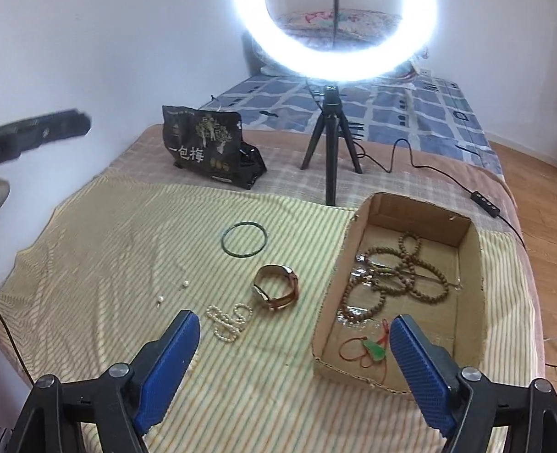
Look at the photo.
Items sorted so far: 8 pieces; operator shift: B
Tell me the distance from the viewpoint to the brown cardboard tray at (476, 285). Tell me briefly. It's about 0.274 m away.
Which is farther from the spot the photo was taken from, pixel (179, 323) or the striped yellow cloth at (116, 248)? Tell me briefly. The more distant is the striped yellow cloth at (116, 248).
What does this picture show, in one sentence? It shows robot grippers in front of a striped cloth with jewelry laid out on it, beside an open cardboard box of beaded strands.
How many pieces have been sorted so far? So far, 8 pieces have been sorted.
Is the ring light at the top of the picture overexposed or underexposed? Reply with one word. Overexposed
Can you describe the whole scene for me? Jewelry such as a watch, a dark bangle and a strand of white beads lies on a pale striped cloth, next to an open cardboard box holding beaded strands and a green piece on a red cord. A black patterned pouch and a lit ring light on a tripod stand behind them, with blue patterned bedding further back. Dark and blue gripper parts show along the bottom edge.
